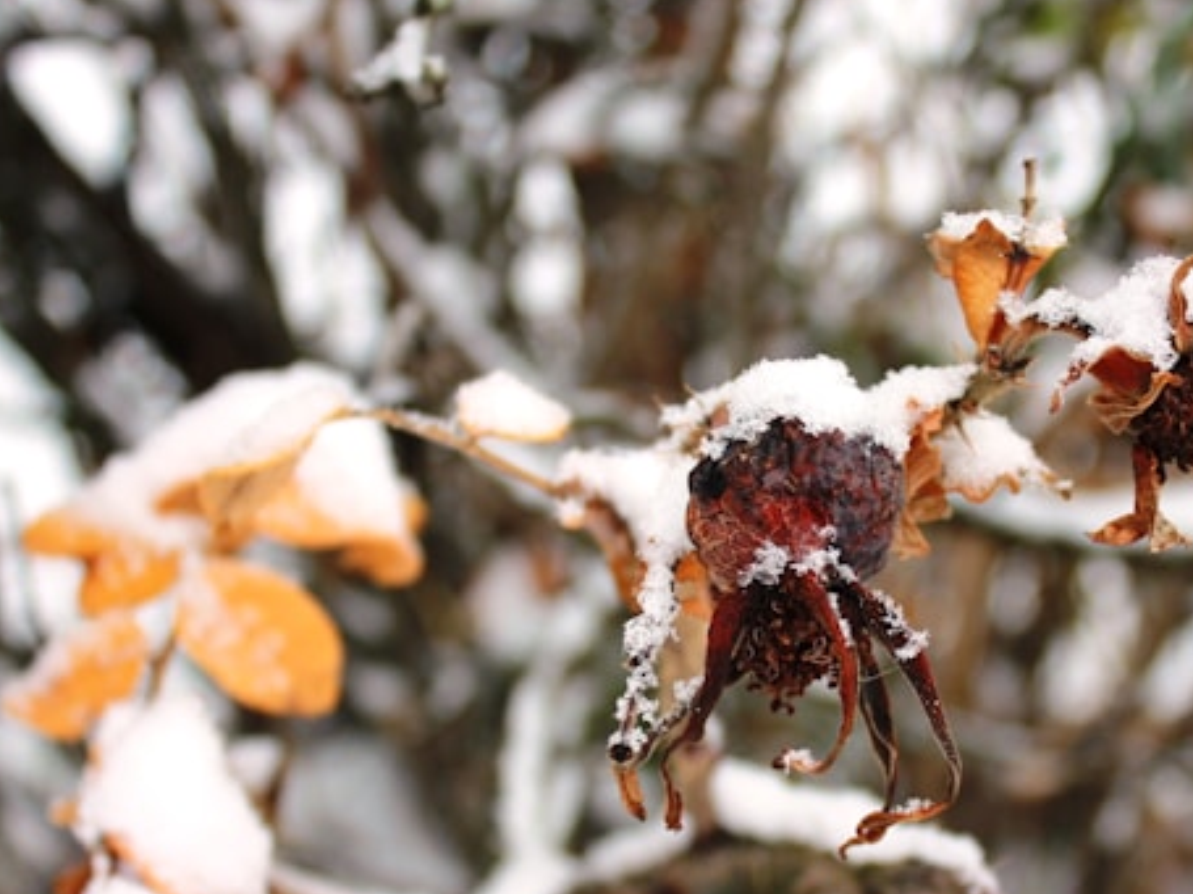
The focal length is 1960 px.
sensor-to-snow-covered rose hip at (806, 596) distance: 6.6 in.
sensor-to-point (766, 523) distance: 6.6 in.
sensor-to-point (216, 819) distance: 8.4 in.
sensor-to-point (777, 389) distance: 6.7 in.
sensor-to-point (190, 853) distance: 8.2 in.
